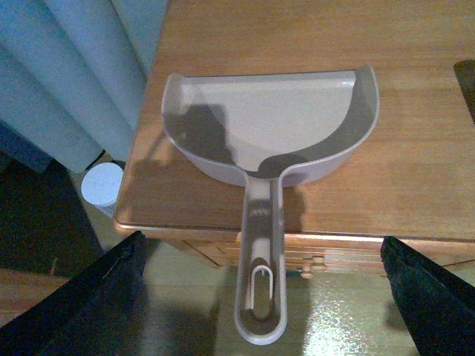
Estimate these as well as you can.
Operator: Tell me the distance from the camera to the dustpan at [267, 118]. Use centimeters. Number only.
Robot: 33.6
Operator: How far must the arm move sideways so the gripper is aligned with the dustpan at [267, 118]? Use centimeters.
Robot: 2.6 right
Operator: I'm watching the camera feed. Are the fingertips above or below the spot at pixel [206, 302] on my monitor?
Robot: above
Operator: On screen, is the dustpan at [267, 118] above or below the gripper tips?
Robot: above
